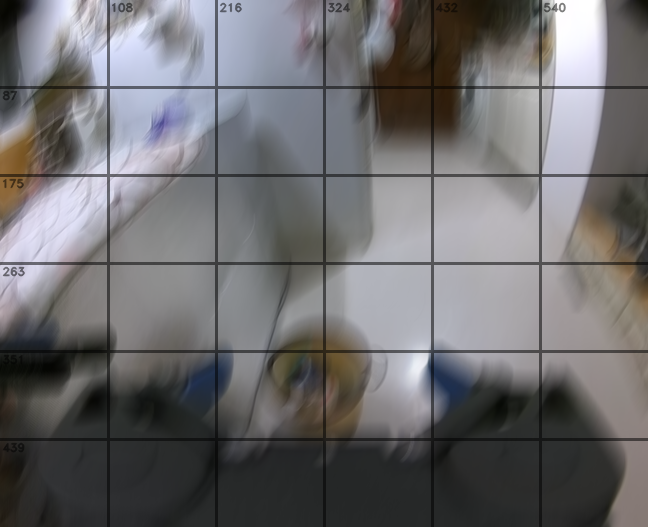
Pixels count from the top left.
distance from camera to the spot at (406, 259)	133.9 cm
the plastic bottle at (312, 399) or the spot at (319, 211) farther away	The spot at (319, 211)
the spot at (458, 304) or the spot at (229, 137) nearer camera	The spot at (229, 137)
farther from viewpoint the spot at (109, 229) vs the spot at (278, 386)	The spot at (278, 386)
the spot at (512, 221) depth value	148.5 cm
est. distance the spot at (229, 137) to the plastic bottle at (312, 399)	75.6 cm
